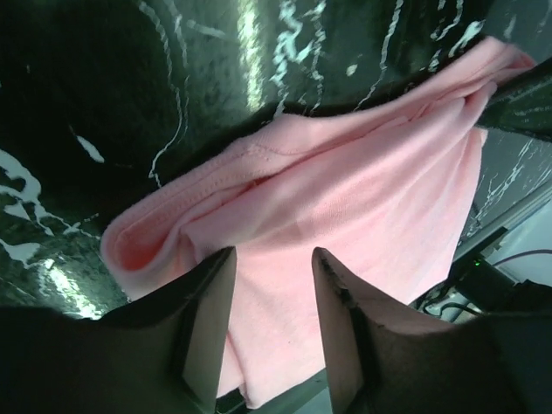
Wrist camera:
**Question:** Work out how far pixel (332, 118) is from the camera's viewpoint.
**Answer:** Depth: 0.140m.

**Question:** Depth of pixel (473, 168) from the viewer?
**Answer:** Depth: 0.220m.

**Question:** Tell me the distance from the camera to pixel (127, 23).
**Answer:** Around 0.085m.

**Question:** Tell me which of pixel (283, 156) and pixel (97, 78) sits nearer to the lens.
**Answer:** It's pixel (97, 78).

**Question:** What's the range from the camera to pixel (272, 200)?
**Answer:** Maybe 0.129m.

